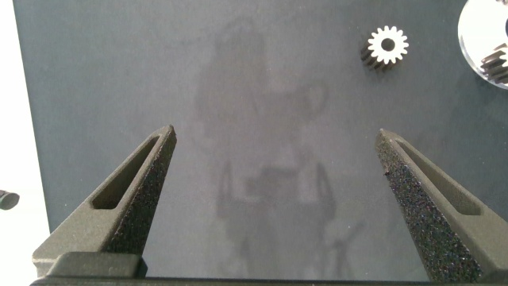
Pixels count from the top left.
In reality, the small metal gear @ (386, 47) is 41 mm wide.
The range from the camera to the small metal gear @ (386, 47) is 285 mm.
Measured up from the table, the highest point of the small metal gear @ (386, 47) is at 26 mm.
